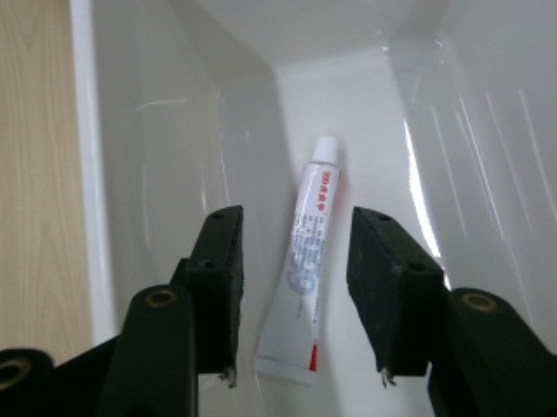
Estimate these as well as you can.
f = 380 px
The camera depth at the spot at pixel (279, 273) is 22.4 centimeters.
Measured from the camera, the spot at pixel (484, 129) is 22.5 centimeters away.
The spot at pixel (260, 52) sits 22.3 centimeters from the camera.
As far as I can tell, the spot at pixel (246, 360) is 21.8 centimeters from the camera.
The spot at pixel (465, 303) has a depth from the camera of 6.9 centimeters.
Taking depth into account, the spot at pixel (484, 129) and the spot at pixel (260, 341) are 17.8 centimeters apart.
The z-distance from the camera to the spot at pixel (260, 341) is 21.5 centimeters.
